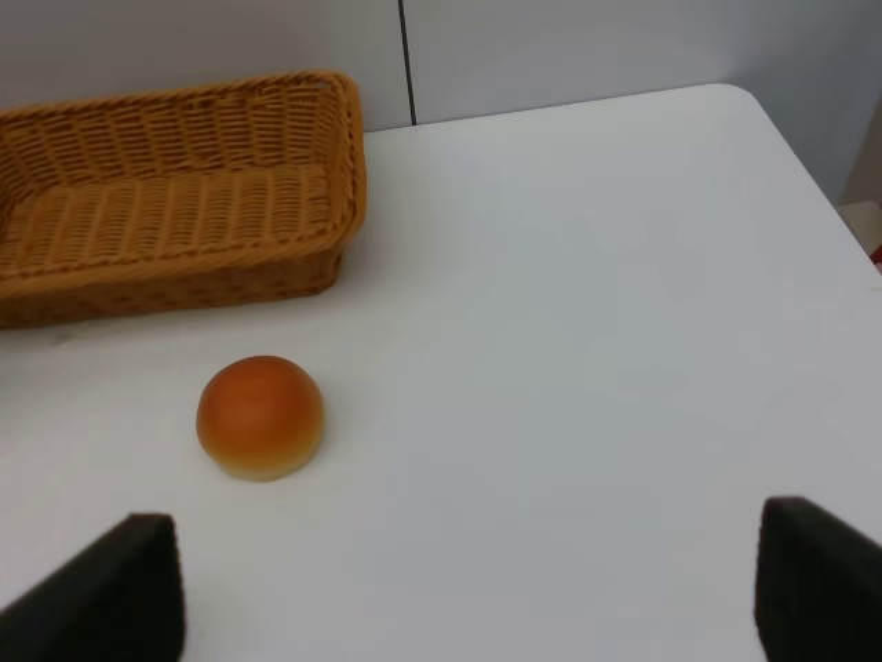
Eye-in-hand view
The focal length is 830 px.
**Question:** Judging by the image, how wide do you think the peach near (261, 417) is (m)?
**Answer:** roughly 0.065 m

**Question:** Distance of the peach near (261, 417) from the lens (m)?
**Answer:** roughly 0.422 m

**Question:** Report the depth value at the orange-tan basket near (166, 283). Report lengths in m.
**Answer:** roughly 0.509 m

